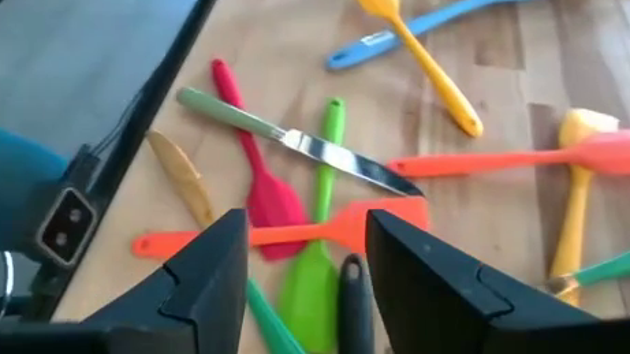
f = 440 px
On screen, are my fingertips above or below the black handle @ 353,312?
Above.
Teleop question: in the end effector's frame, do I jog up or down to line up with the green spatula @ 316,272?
down
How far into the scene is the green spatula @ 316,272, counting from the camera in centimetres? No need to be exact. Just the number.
30
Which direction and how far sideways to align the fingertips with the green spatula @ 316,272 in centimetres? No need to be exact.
right by 2
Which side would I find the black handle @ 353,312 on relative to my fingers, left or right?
right
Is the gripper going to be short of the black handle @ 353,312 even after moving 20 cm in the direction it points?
No.
